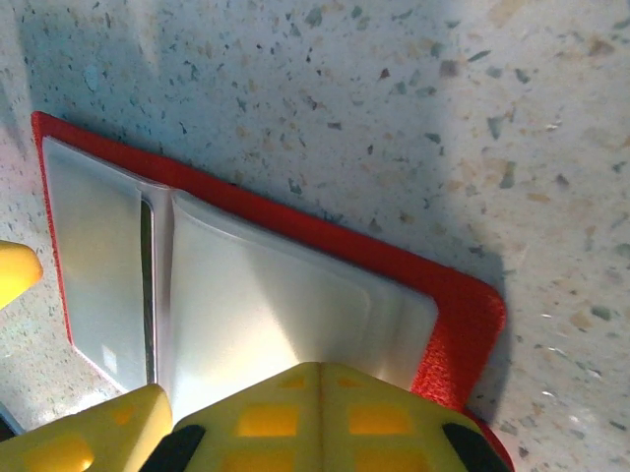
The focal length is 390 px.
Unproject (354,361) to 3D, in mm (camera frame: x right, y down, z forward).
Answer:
(9, 28, 87)

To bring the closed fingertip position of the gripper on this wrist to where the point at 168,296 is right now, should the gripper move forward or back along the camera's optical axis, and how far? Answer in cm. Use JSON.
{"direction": "forward", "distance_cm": 2.3}

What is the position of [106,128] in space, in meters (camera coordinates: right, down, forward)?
(-0.068, -0.036, 0.123)

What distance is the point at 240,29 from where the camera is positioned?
85mm

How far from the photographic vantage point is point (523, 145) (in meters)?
0.06

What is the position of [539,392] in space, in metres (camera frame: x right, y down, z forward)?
(0.043, 0.029, 0.073)

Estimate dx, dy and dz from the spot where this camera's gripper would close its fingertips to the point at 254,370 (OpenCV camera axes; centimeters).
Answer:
(-1.8, 0.0, 1.0)

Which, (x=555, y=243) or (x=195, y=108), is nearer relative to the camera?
(x=555, y=243)

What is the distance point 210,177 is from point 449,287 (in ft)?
0.21

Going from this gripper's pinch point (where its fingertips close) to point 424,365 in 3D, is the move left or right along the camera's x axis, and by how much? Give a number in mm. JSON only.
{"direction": "right", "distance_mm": 22}

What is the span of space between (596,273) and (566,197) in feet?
0.04

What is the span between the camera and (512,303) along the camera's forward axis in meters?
0.07

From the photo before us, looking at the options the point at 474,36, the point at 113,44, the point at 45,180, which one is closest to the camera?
the point at 474,36

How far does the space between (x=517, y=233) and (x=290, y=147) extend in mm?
50

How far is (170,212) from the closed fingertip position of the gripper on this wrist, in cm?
6.1

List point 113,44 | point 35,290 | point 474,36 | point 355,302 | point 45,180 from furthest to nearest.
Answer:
1. point 35,290
2. point 45,180
3. point 113,44
4. point 355,302
5. point 474,36

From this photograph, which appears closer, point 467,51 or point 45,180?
point 467,51

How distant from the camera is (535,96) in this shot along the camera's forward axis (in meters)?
0.06

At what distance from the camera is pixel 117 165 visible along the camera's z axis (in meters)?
0.12

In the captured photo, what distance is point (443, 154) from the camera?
0.07 m

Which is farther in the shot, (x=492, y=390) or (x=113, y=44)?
(x=113, y=44)

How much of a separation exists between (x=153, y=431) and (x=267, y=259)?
4.6 centimetres

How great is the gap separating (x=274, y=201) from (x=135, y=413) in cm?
5.8

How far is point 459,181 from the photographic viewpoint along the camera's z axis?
0.230 feet

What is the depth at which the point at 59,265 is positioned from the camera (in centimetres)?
15.1

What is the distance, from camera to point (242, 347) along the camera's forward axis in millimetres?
103

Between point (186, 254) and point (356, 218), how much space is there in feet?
0.16
